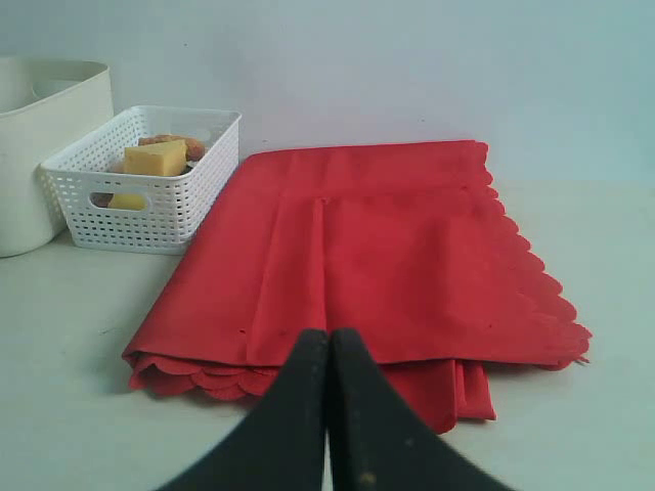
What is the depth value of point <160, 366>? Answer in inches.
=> About 13.9 in.
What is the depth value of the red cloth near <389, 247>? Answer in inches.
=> About 20.2 in.
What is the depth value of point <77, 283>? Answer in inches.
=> About 18.3 in.
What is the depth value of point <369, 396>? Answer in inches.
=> About 3.4 in.
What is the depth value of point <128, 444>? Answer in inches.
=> About 12.5 in.
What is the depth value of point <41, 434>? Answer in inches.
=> About 12.7 in.
